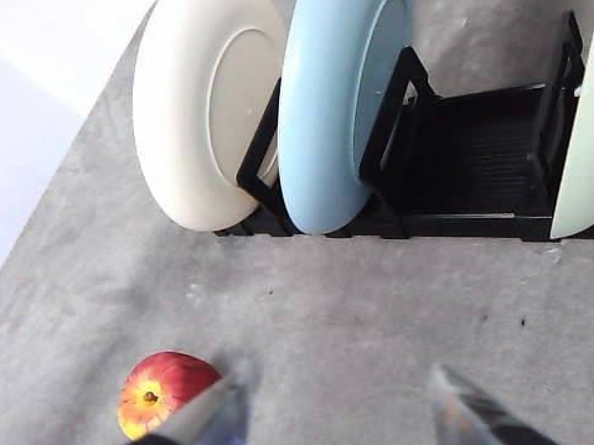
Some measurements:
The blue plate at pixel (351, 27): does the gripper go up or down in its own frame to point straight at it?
Up.

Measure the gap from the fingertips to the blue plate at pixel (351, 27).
212 mm.

